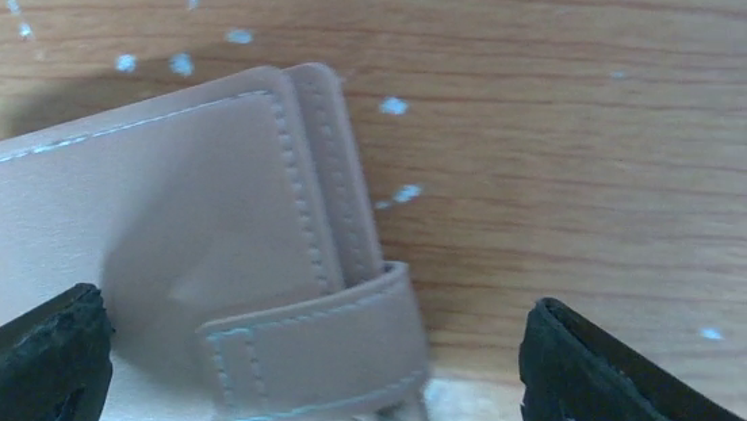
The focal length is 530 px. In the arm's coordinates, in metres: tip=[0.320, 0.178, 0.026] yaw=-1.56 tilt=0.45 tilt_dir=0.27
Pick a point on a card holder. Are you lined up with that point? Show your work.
Card holder: pixel (210, 202)
Where the gripper would land: (321, 316)
Offset right in the image ≈ -0.021 m
Offset up in the image ≈ 0.020 m
Image right, in the arm's axes = (cos(yaw), sin(yaw)) = (cos(-1.56), sin(-1.56)) = (0.011, -1.000)
Image up, in the arm's axes = (-sin(yaw), cos(yaw)) = (1.000, 0.011)
Move = offset right · image right + offset up · image up = -0.021 · (0.011, -1.000) + 0.020 · (1.000, 0.011) = (0.020, 0.021) m
New position = tip + move = (0.320, 0.178) + (0.020, 0.021) = (0.340, 0.199) m
Length of the move = √(0.020² + 0.021²) = 0.029 m
Lined up (within 0.02 m)? 0.029 ≥ 0.02, so no
